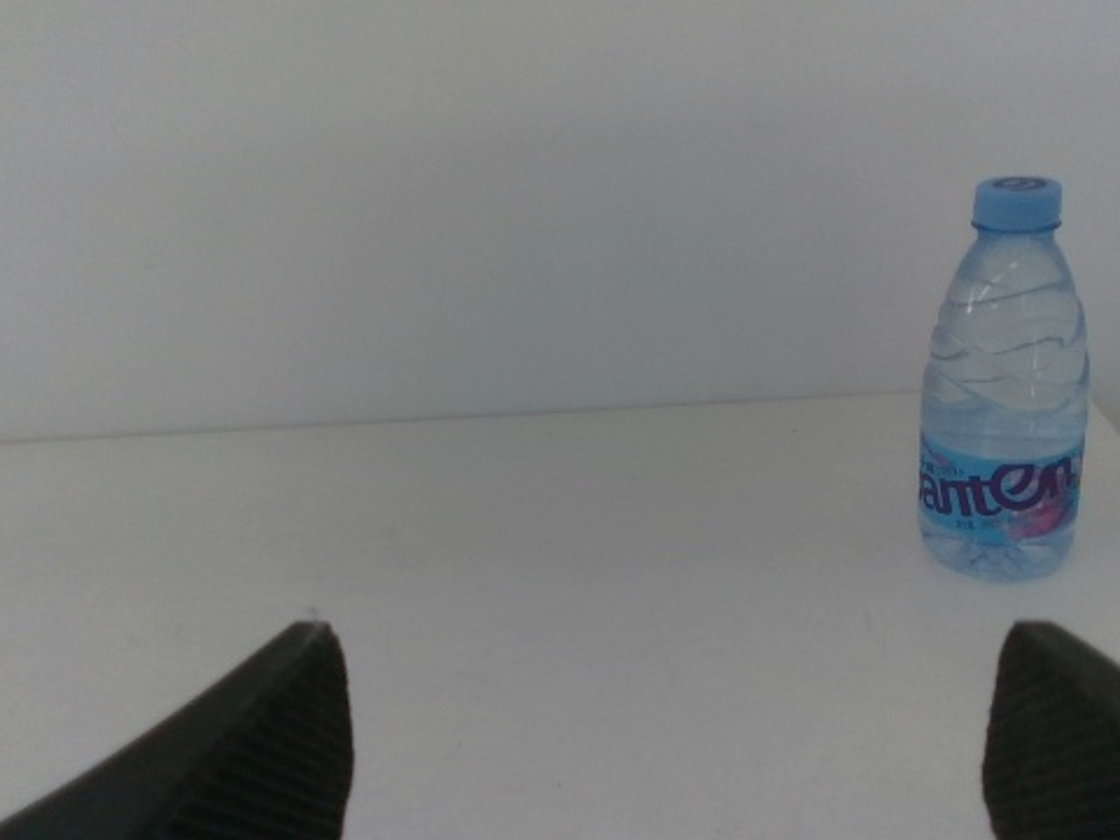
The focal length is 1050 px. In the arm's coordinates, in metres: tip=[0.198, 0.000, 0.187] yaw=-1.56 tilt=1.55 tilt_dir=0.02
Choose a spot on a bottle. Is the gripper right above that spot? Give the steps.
Bottle: at (1011, 365)
Going straight down, the gripper lands: below the picture
Error right in the picture ≈ 0.142 m
Error up in the picture ≈ 0.299 m
Picture right, in the arm's axes = (cos(yaw), sin(yaw)) = (cos(-1.56), sin(-1.56)) = (0.011, -1.000)
Picture up, in the arm's axes = (-sin(yaw), cos(yaw)) = (1.000, 0.011)
Move = error right × picture right + error up × picture up = 0.142 × (0.011, -1.000) + 0.299 × (1.000, 0.011) = (0.301, -0.139) m
Target = tip + move = (0.198, 0.000) + (0.301, -0.139) = (0.499, -0.139) m
Length of the move = √(0.301² + (-0.139)²) = 0.332 m
Lined up (within 0.02 m)? 0.332 ≥ 0.02, so no
